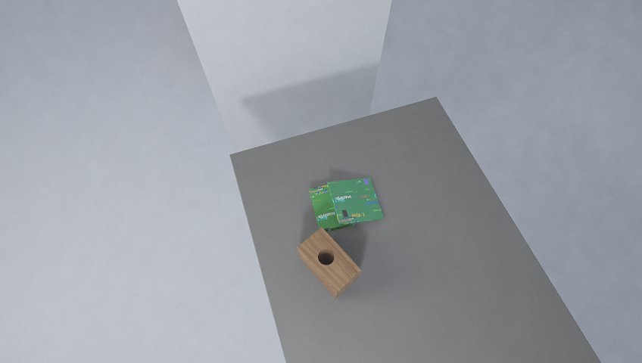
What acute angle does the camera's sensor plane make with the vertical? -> 63 deg
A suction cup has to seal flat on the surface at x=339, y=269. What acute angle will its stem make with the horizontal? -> 90 deg
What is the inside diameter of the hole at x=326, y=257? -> 2.9 centimeters
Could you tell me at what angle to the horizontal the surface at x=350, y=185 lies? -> 14 deg
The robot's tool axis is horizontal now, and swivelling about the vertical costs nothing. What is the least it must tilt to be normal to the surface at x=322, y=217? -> 90 deg
